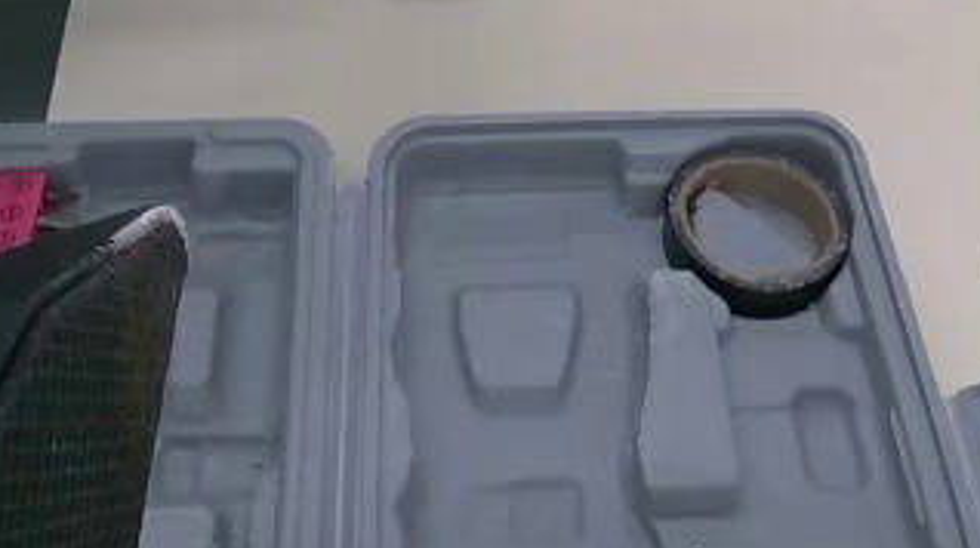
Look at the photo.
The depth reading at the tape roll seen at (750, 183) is 296 mm.
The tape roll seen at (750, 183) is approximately 43 mm in width.
